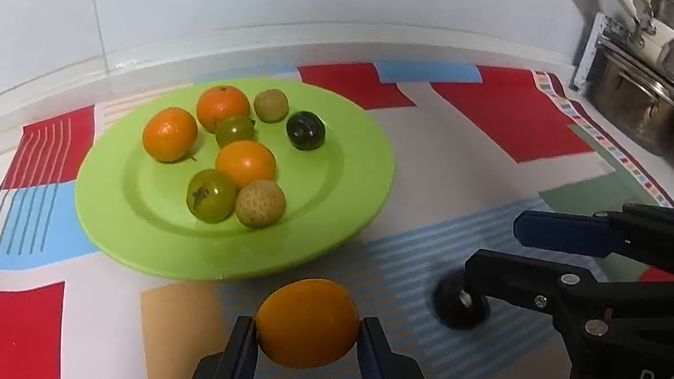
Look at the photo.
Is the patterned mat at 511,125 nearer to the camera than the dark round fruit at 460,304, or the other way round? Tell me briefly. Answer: The dark round fruit, I think.
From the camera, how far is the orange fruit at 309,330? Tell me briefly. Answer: The depth is 10.4 centimetres.
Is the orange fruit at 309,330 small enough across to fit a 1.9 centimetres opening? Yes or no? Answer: No.
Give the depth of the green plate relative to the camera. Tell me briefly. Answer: About 20.5 centimetres.
